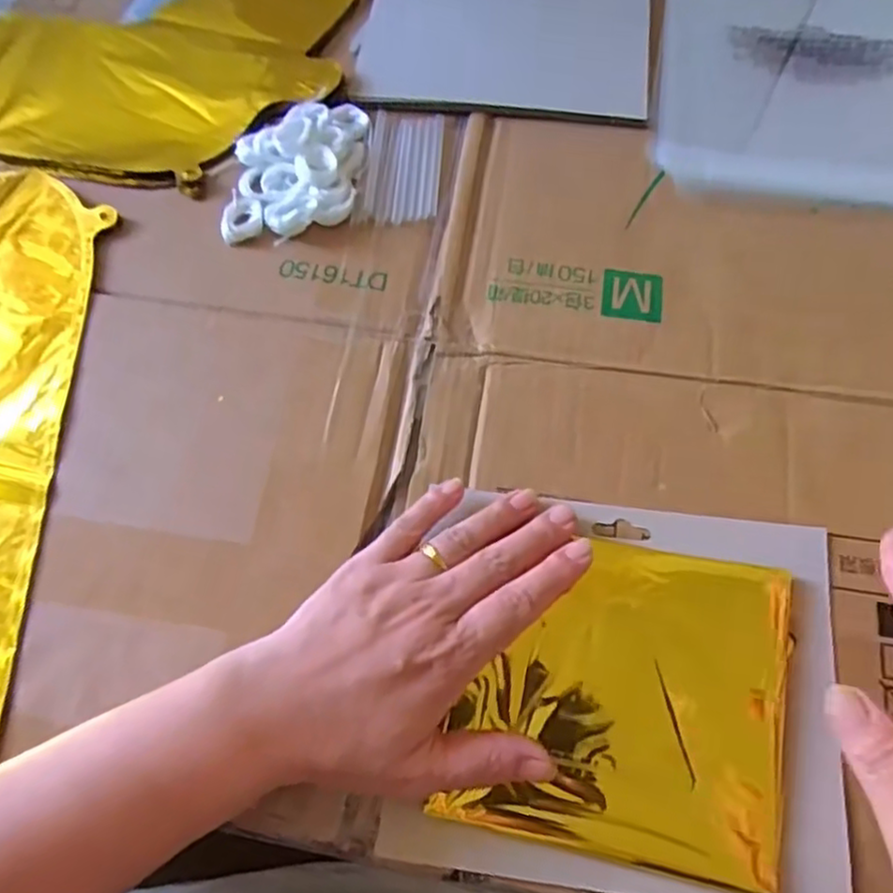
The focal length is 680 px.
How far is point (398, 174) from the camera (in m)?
0.423
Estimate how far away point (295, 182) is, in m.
0.403
